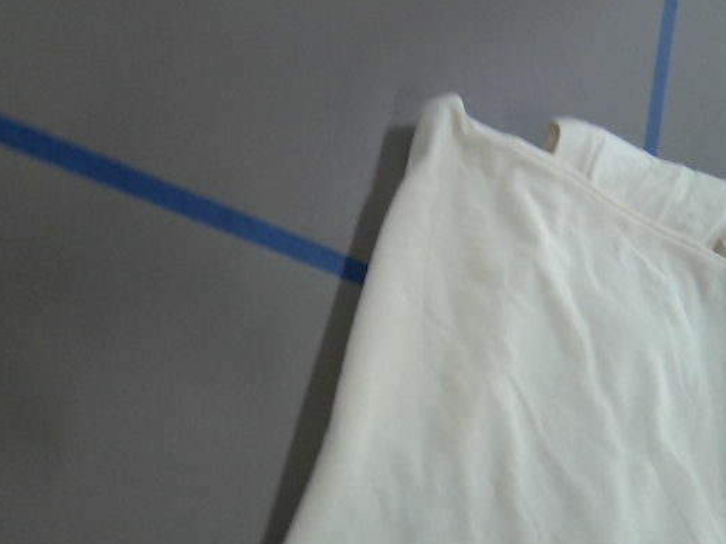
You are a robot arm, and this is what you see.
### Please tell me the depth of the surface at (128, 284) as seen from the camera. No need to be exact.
About 9 inches.

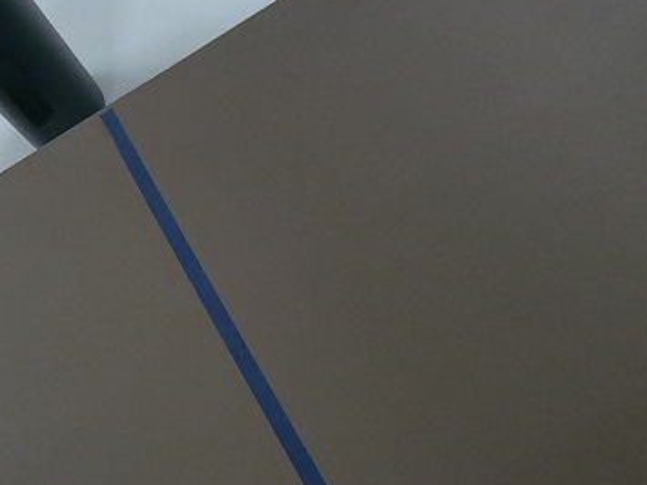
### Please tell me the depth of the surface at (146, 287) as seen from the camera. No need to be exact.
About 19 inches.

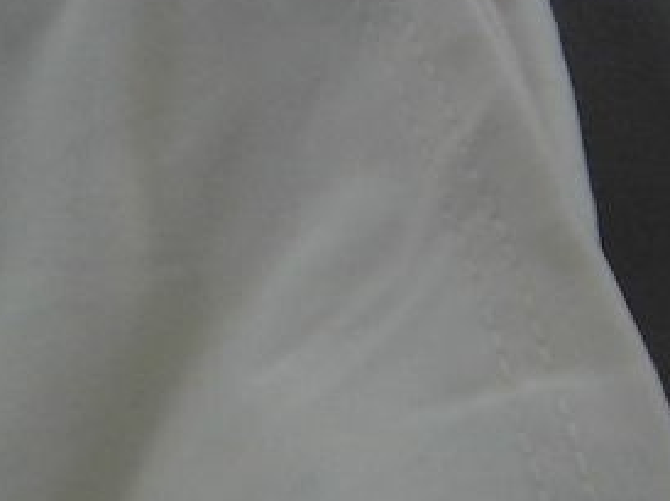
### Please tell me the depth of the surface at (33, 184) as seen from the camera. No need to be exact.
About 8 inches.

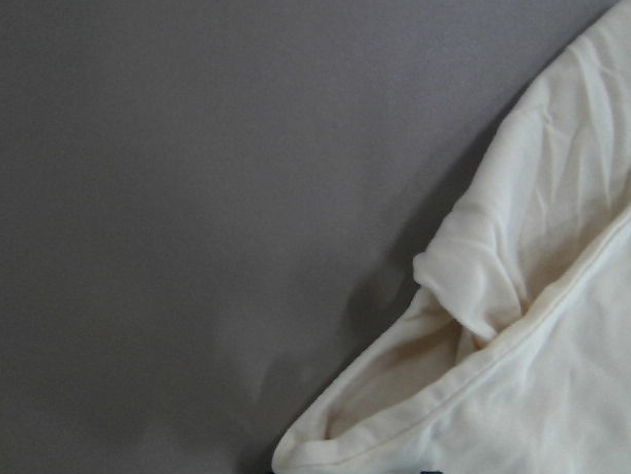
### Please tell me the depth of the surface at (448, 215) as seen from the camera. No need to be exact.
About 6 inches.

